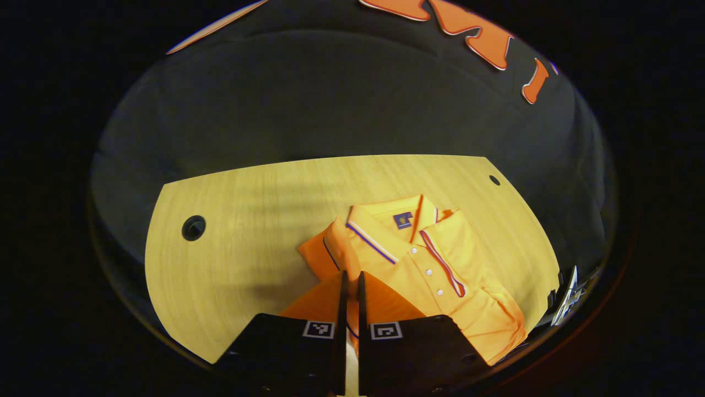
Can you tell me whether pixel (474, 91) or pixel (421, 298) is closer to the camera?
Pixel (421, 298).
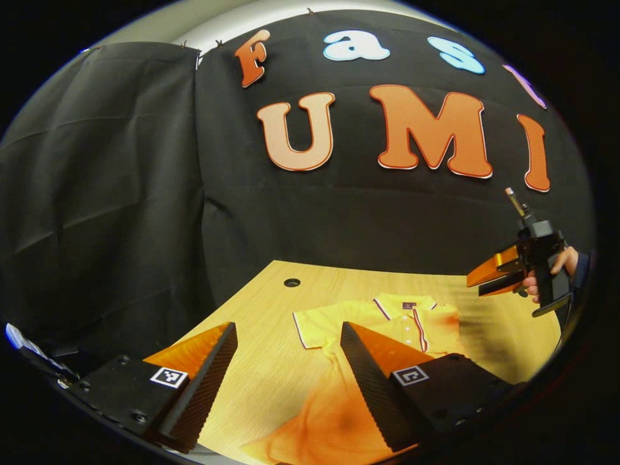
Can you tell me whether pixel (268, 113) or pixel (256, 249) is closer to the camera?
Pixel (268, 113).
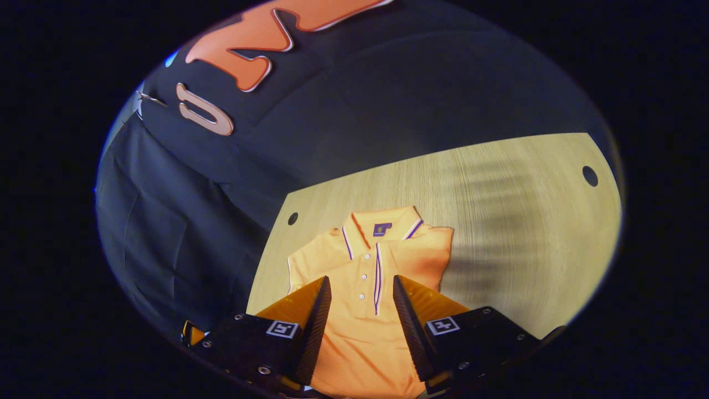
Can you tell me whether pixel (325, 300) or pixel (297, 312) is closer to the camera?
Pixel (297, 312).
